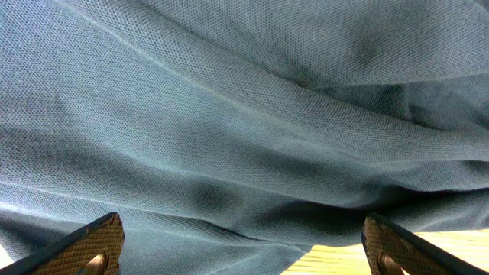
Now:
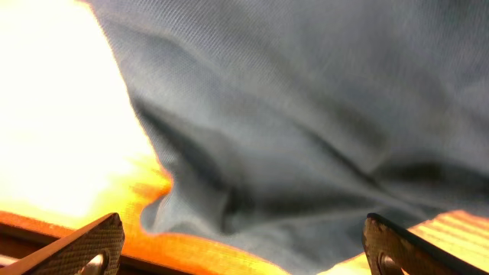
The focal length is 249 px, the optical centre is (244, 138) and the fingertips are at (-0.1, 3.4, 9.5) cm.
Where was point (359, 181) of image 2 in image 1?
[225, 235]
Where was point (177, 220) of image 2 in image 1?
out of view
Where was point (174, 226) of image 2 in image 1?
out of view
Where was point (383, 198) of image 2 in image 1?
[257, 243]
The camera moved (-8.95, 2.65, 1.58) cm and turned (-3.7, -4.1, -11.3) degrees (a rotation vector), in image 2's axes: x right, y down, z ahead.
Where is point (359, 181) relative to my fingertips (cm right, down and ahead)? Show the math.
In image 1: (225, 235)
Lens distortion: small
With the camera's turn undone = (225, 235) rotated by (3.7, 4.1, 11.3) degrees = (226, 213)
Disparity in x = 226 - 359 = -133 px
Pixels from centre = 226 - 244 = -18 px
Depth = (focal length * move right - pixels from centre * move ahead) / disparity = (249 * (-8.95) - (-18) * 1.58) / (-133) = (-2228.55 - (-28.44)) / (-133) = -2200.11 / (-133) = 16.5 cm
Right of the camera = (x - centre x) * depth / focal length = (359 - 244) * 16.5 / 249 = 7.6 cm
Down from the camera = (y - centre y) * depth / focal length = (181 - 138) * 16.5 / 249 = 2.8 cm
Offset = (right, down, depth) - fingertips = (7.6, 2.8, 16.5) - (-0.1, 3.4, 9.5) = (7.7, -0.6, 7.0) cm
If I closed now, would that point be between the fingertips? no
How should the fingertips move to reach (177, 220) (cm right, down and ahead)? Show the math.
In image 1: out of view, so can't triangulate
Depth ~ 17.0 cm
Right of the camera = (x - centre x) * depth / focal length = (177 - 244) * 17.0 / 249 = -4.6 cm
Down from the camera = (y - centre y) * depth / focal length = (220 - 138) * 17.0 / 249 = 5.6 cm
Offset = (right, down, depth) - fingertips = (-4.6, 5.6, 17.0) - (-0.1, 3.4, 9.5) = (-4.5, 2.2, 7.5) cm
If I closed now, would that point be between the fingertips? no
